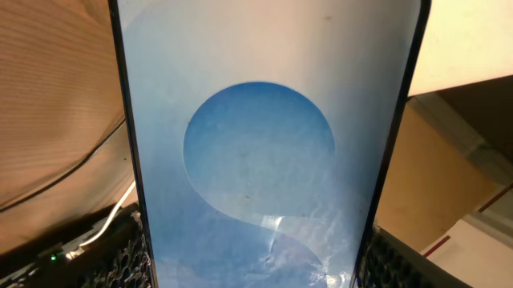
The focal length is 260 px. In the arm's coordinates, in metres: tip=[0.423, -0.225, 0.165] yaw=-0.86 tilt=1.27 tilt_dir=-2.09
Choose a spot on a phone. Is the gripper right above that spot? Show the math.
Phone: at (266, 81)
Going straight down, the gripper lands: above the picture
Gap right in the picture ≈ 0.039 m
Gap up in the picture ≈ 0.027 m (as if seen from straight overhead; perspective puts the point's pixel below the landing spot)
Picture right, in the arm's axes = (cos(yaw), sin(yaw)) = (cos(-0.86), sin(-0.86)) = (0.652, -0.758)
Picture up, in the arm's axes = (-sin(yaw), cos(yaw)) = (0.758, 0.652)
Move = gap right × picture right + gap up × picture up = 0.039 × (0.652, -0.758) + 0.027 × (0.758, 0.652) = (0.046, -0.012) m
Goal = tip + move = (0.423, -0.225) + (0.046, -0.012) = (0.469, -0.237) m
Distance to move = √(0.046² + (-0.012)²) = 0.048 m
Lined up (within 0.02 m)? 0.048 ≥ 0.02, so no
